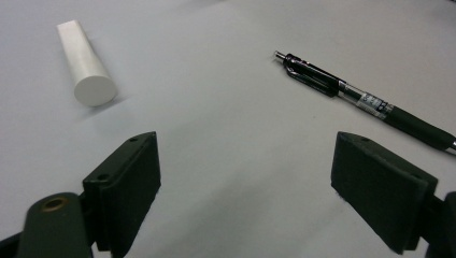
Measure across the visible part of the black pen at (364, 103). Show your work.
True size ~ 1.2 cm
Endpoints: (362, 109), (369, 94)
Apparent size = sqrt((369 - 362)**2 + (109 - 94)**2) = 17 px
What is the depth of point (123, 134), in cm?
16.1
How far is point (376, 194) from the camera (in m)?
0.074
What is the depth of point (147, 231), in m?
0.126
